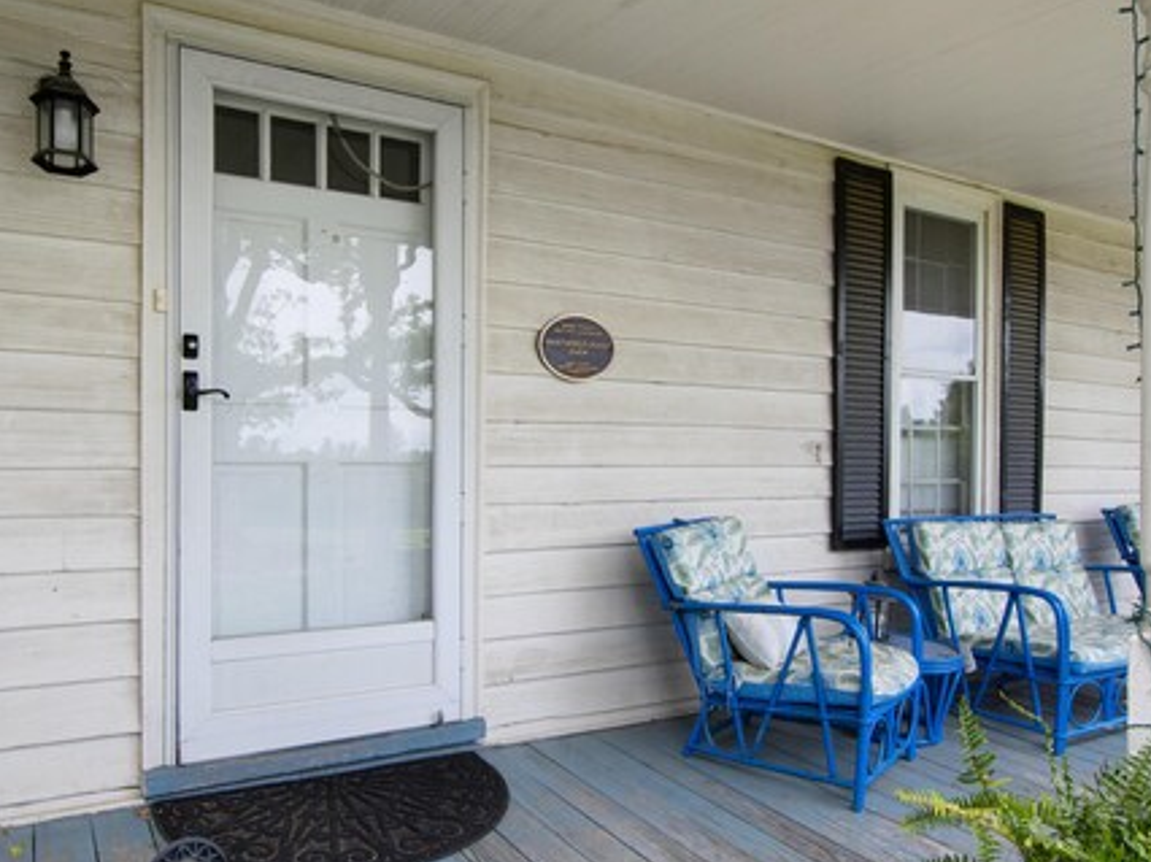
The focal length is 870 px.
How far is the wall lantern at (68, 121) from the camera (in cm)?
239.5
